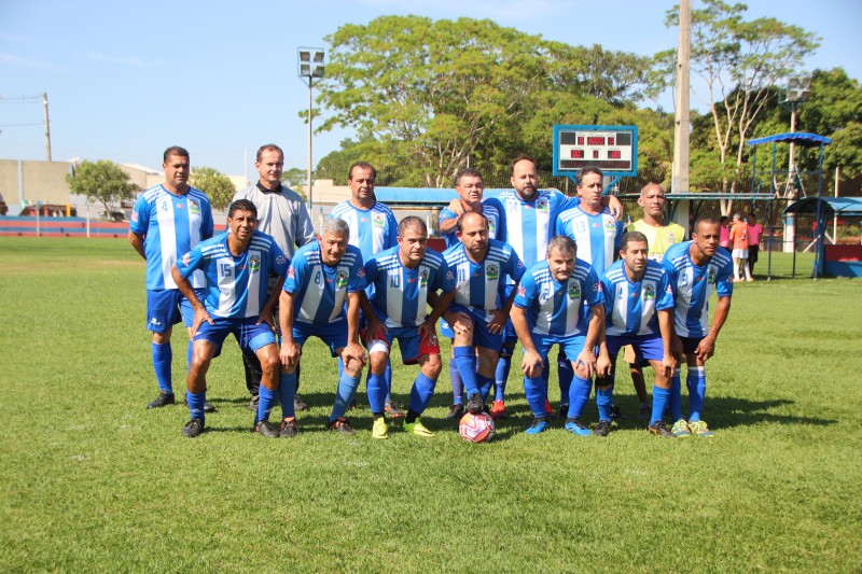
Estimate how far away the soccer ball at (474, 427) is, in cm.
585.2
